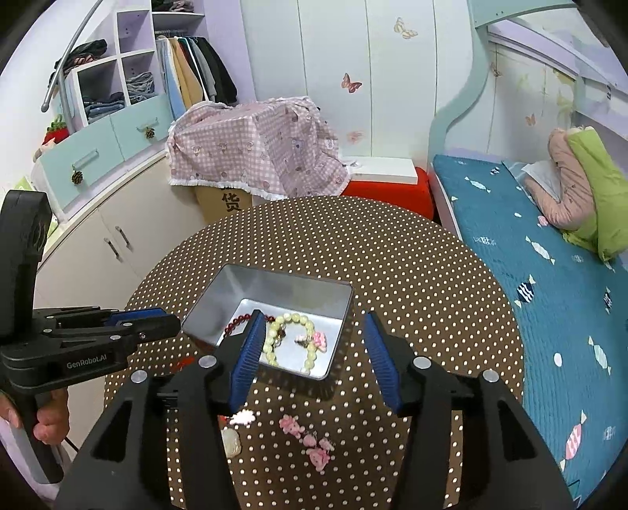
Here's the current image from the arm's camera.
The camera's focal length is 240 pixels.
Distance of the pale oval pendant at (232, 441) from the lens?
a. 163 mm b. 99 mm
a

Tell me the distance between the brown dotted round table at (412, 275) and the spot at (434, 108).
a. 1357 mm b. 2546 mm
a

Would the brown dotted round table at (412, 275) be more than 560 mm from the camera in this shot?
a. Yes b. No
b

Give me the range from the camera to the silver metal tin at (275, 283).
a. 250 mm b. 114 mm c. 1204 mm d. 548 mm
a

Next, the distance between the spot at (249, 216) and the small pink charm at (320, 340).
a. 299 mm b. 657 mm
a

